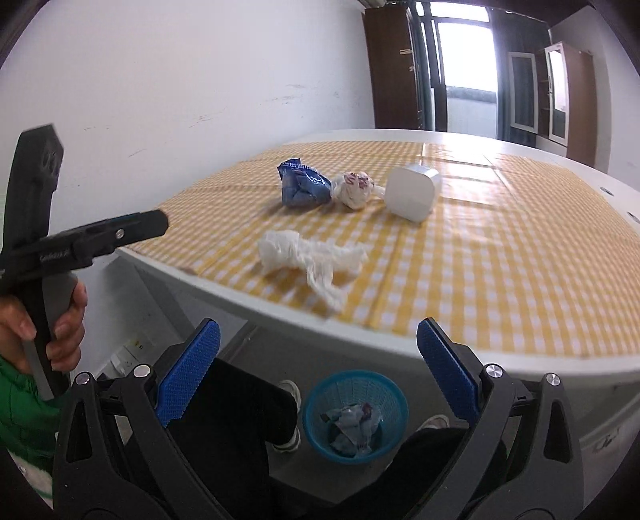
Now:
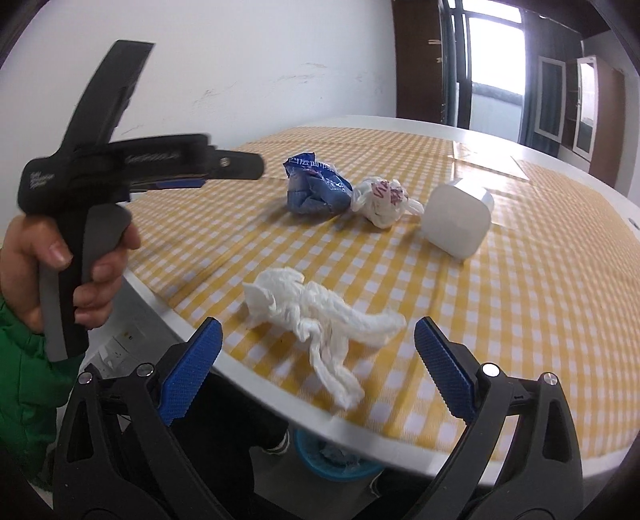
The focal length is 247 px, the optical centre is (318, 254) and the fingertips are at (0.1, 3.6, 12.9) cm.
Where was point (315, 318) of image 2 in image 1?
[309, 254]
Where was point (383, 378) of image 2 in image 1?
[361, 293]
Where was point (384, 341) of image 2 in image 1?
[358, 269]
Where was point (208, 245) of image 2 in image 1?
[222, 234]
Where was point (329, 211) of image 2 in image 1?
[314, 201]
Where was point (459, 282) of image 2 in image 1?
[417, 236]
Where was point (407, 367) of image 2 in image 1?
[377, 286]
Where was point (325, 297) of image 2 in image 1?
[314, 243]
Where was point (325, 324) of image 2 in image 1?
[316, 261]
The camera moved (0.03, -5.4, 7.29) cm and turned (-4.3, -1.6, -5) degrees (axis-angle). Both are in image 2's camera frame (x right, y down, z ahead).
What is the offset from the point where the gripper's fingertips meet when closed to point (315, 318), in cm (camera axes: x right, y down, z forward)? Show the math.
In image 1: (309, 254)
Lens distortion: small
Corrected for the turn = (309, 254) rotated by (4.3, 1.6, 5) degrees = (317, 235)
Parallax in y = 235 - 318 = -83 px
Pixels from centre = 235 - 254 = -19 px
Depth = (focal length * move down - pixels from centre * move ahead) / parallax = (247 * (-5.4) - (-19) * 7.29) / (-83) = (-1333.8 - (-138.51)) / (-83) = -1195.29 / (-83) = 14.4 cm
Right of the camera = (x - centre x) * depth / focal length = (315 - 318) * 14.4 / 247 = -0.2 cm
Down from the camera = (y - centre y) * depth / focal length = (318 - 254) * 14.4 / 247 = 3.7 cm
Offset = (right, down, depth) - fingertips = (-0.2, 3.7, 14.4) - (0.1, 3.6, 12.9) = (-0.3, 0.1, 1.5) cm
Between the fingers? maybe
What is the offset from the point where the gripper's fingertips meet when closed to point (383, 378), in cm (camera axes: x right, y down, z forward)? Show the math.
In image 1: (361, 293)
Lens distortion: too large to triangulate
Estimated depth ≈ 13.1 cm
Right of the camera ≈ 3.9 cm
Down from the camera ≈ 7.4 cm
Offset = (right, down, depth) - fingertips = (3.9, 7.4, 13.1) - (0.1, 3.6, 12.9) = (3.8, 3.8, 0.2) cm
Between the fingers? no
